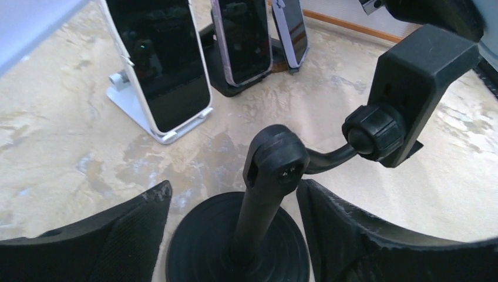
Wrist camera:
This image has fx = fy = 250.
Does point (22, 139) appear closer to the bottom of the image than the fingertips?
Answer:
No.
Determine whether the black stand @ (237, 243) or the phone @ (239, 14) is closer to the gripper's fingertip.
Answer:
The black stand.
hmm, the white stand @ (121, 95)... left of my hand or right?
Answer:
Left.
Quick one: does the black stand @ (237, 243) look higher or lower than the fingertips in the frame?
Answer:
Lower.
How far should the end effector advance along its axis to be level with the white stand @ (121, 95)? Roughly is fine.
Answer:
Approximately 15 cm.
